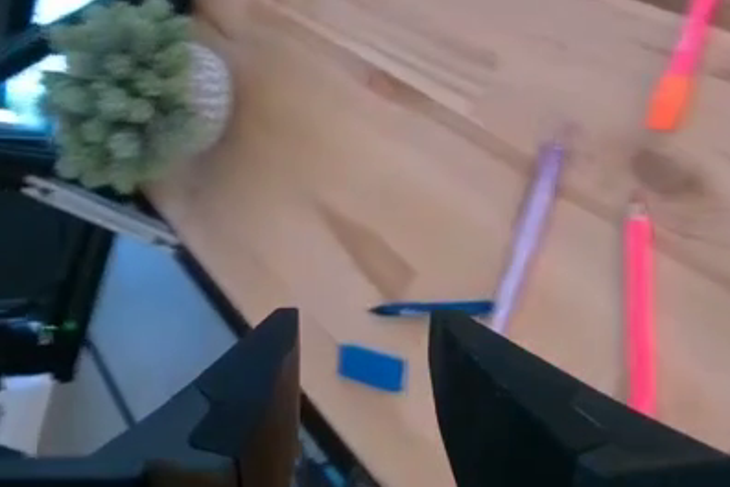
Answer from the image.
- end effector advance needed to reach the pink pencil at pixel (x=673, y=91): 179 millimetres.
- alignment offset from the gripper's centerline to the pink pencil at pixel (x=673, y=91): Right by 152 millimetres, up by 20 millimetres.
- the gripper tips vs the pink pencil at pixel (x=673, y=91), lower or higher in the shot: Lower.
